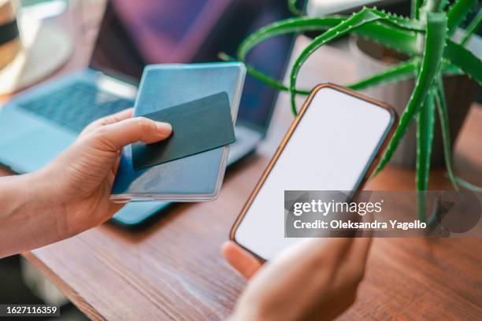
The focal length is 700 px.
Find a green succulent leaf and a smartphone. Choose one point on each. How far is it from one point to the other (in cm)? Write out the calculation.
Green succulent leaf: at (371, 31), depth ≈ 65.6 cm
Smartphone: at (315, 162), depth ≈ 59.6 cm
Offset across the image ≈ 13.6 cm
Depth offset = 65.6 - 59.6 = 6.0 cm
Total distance = √(offset across the image² + depth offset²) = √(13.6² + 6.0²) = 14.9 cm
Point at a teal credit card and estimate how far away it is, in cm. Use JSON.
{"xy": [188, 130], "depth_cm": 63.6}
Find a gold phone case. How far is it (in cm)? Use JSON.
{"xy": [289, 136], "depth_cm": 60.9}
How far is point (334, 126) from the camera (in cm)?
60.2
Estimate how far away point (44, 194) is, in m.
0.672
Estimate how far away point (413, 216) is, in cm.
70.0
